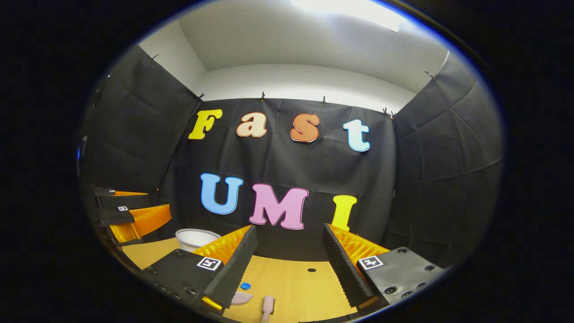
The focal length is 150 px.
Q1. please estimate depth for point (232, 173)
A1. 106.8 centimeters

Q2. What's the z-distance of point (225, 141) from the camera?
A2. 107.8 centimeters

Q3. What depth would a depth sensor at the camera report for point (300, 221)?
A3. 101.4 centimeters

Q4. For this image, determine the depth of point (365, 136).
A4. 102.8 centimeters

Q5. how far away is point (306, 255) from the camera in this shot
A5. 98.3 centimeters

